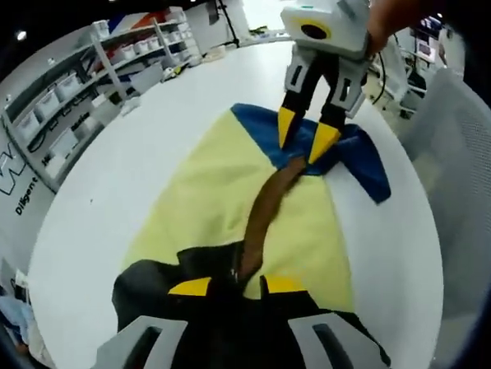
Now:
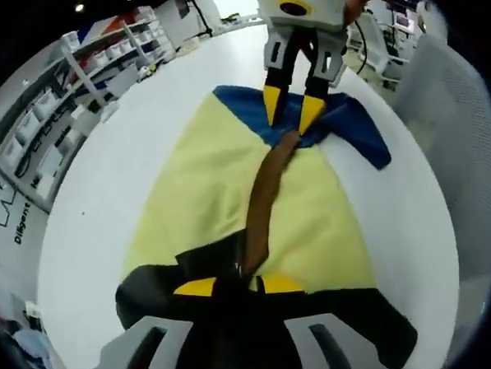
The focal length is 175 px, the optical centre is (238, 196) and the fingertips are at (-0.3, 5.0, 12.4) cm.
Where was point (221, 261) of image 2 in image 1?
[220, 266]
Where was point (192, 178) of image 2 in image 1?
[201, 187]
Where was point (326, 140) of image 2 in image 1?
[332, 170]
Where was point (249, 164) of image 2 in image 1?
[254, 182]
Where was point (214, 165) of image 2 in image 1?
[222, 178]
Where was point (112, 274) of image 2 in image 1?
[111, 264]
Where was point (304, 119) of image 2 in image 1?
[316, 147]
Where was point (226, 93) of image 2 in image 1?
[243, 111]
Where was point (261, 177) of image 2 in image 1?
[262, 196]
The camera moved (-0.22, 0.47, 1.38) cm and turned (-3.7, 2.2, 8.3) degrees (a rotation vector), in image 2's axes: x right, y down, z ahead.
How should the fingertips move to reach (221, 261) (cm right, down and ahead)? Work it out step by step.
In image 1: (220, 266)
Lens distortion: small
With the camera's turn undone = (220, 266) rotated by (3.7, -2.2, -8.3) degrees = (223, 256)
Disparity in y = 256 - 261 = -5 px, too small to triangulate
Estimated depth ≈ 12.7 cm
Right of the camera ≈ -1.3 cm
Down from the camera ≈ 4.9 cm
Offset = (right, down, depth) - fingertips = (-1.3, 4.9, 12.7) - (-0.3, 5.0, 12.4) = (-1.0, -0.1, 0.3) cm
Is that point where the fingertips would close? yes
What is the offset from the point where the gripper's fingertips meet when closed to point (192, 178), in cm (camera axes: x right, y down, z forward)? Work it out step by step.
In image 1: (201, 187)
Lens distortion: small
With the camera's turn undone = (201, 187) rotated by (3.7, -2.2, -8.3) degrees = (192, 182)
Disparity in y = 182 - 178 = 4 px, too small to triangulate
Estimated depth ≈ 17.9 cm
Right of the camera = (x - centre x) × depth / focal length = (192 - 238) × 17.9 / 175 = -4.7 cm
Down from the camera = (y - centre y) × depth / focal length = (178 - 196) × 17.9 / 175 = -1.8 cm
Offset = (right, down, depth) - fingertips = (-4.7, -1.8, 17.9) - (-0.3, 5.0, 12.4) = (-4.4, -6.8, 5.5) cm
Is that point where the fingertips would close? no
